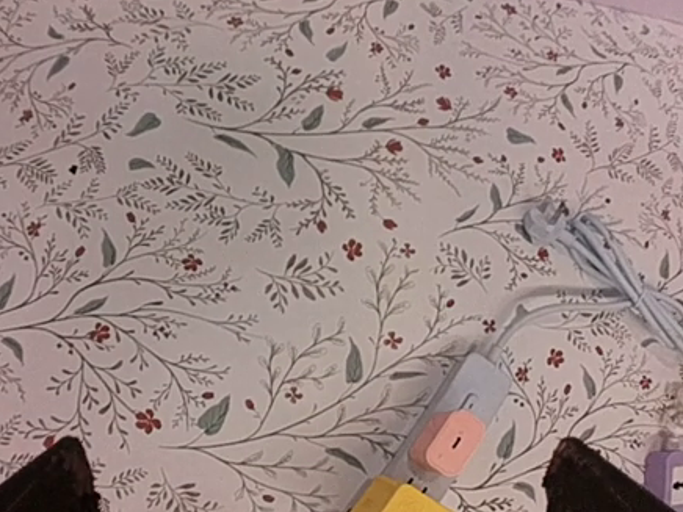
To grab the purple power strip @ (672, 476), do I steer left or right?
right
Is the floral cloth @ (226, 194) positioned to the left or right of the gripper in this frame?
left
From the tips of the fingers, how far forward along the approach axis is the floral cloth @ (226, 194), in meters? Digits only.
0.333
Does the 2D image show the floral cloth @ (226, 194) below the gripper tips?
no
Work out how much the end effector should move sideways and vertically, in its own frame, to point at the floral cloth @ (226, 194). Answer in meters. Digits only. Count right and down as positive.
(-0.076, 0.088)
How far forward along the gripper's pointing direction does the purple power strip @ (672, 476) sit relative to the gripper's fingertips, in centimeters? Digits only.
15.5
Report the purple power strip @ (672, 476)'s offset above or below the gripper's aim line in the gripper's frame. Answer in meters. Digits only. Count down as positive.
0.270
